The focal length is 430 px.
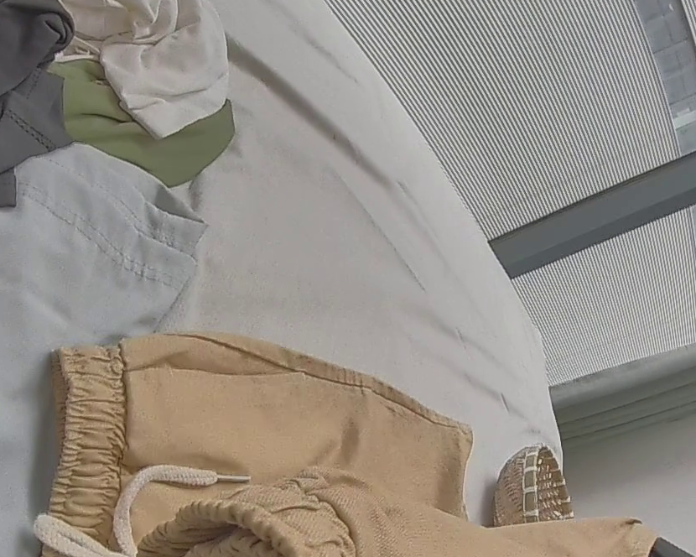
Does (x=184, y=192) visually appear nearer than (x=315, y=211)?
Yes

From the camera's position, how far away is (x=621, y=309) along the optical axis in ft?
5.037

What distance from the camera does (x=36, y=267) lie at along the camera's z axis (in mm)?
175

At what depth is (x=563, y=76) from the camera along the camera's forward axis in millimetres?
1174

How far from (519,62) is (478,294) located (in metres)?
0.715

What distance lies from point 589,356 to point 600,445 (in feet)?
1.607

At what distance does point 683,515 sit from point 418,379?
5.978ft

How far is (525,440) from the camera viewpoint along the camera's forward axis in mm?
836

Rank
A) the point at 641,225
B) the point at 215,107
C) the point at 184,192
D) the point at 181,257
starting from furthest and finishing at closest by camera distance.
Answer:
1. the point at 641,225
2. the point at 215,107
3. the point at 184,192
4. the point at 181,257

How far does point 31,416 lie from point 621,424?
85.77 inches

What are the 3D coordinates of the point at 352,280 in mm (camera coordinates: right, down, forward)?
(5, 2, 471)

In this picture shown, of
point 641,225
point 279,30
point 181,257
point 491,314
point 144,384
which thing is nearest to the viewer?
point 144,384

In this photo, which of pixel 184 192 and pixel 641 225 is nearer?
pixel 184 192

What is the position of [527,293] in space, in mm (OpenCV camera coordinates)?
(654, 39, 1548)

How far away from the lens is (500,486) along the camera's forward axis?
1.777ft

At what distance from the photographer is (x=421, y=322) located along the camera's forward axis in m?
0.584

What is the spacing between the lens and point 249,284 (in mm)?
331

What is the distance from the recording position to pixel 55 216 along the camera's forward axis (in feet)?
0.617

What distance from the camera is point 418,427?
1.436 feet

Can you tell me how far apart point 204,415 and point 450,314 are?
1.796 feet

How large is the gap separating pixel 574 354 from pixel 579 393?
7.00 inches

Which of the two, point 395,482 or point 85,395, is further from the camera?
point 395,482

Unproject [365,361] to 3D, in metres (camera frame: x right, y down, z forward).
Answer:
(0.018, 0.081, 0.425)
